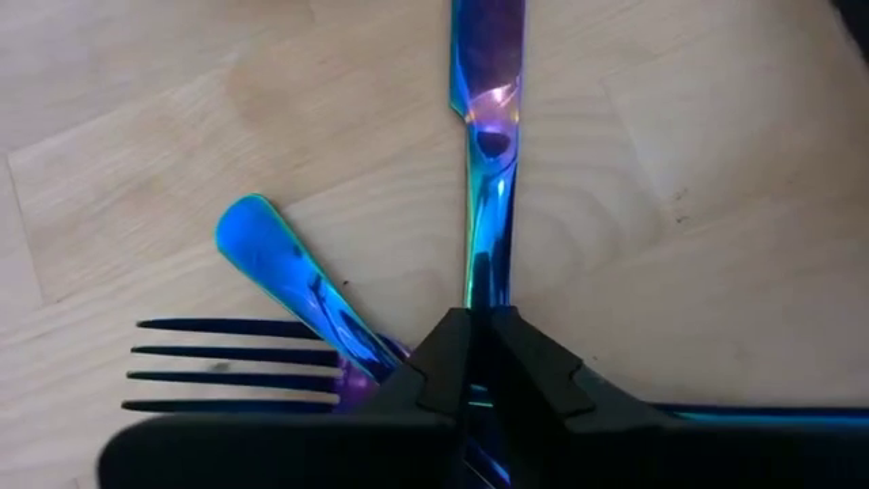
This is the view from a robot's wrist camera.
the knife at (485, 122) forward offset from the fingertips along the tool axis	2 cm
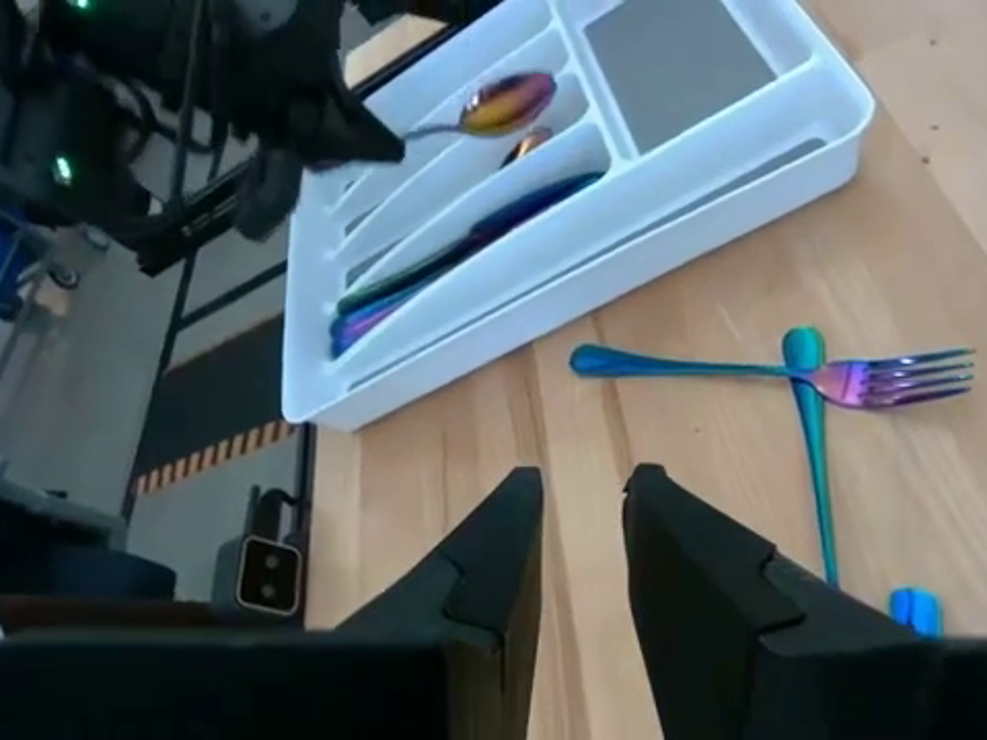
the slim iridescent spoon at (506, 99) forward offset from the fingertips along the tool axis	42 cm
